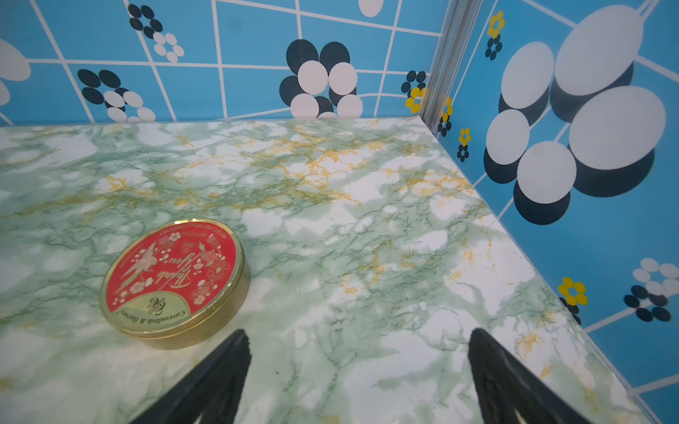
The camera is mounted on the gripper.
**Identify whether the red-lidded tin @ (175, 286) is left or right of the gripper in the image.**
left

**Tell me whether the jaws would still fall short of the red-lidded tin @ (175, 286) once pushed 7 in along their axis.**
no

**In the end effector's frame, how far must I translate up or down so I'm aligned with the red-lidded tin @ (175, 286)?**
down: 1.9 in

